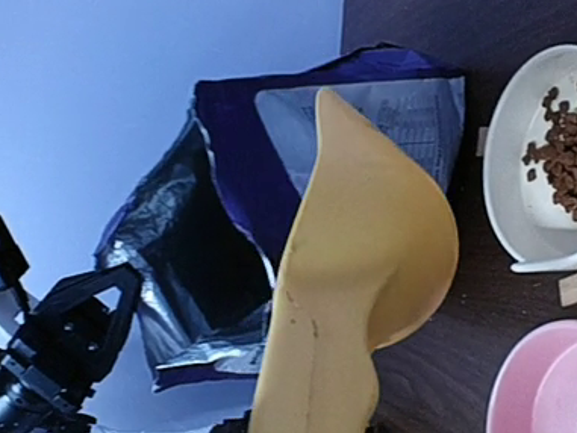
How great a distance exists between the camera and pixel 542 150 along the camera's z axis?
29.7 centimetres

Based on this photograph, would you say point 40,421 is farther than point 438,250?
Yes

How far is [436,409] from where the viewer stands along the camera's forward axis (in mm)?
434

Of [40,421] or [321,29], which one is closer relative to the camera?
[40,421]

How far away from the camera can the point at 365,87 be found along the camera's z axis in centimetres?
33.4

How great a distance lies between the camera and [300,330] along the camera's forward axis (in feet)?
0.338

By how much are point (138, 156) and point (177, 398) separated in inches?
15.67

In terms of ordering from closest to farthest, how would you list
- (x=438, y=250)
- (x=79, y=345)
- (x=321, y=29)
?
(x=438, y=250), (x=79, y=345), (x=321, y=29)

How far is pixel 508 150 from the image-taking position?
1.040 feet

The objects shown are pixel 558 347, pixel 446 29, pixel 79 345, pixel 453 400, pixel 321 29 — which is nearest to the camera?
pixel 558 347

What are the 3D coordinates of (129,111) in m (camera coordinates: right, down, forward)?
(-0.251, -0.163, 0.772)

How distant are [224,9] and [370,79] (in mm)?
557

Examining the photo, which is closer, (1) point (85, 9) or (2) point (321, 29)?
(1) point (85, 9)

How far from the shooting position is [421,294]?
5.04 inches

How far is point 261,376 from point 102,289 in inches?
10.11

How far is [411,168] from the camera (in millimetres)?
137

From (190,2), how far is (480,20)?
540 mm

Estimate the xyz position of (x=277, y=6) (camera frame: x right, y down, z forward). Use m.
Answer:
(-0.019, -0.360, 0.836)

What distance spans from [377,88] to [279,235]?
0.152 meters

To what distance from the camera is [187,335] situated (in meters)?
0.327

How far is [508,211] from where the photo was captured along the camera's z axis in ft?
1.019

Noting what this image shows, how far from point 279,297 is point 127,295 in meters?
0.237

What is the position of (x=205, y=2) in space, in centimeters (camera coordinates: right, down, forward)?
(-14.1, -35.7, 80.3)
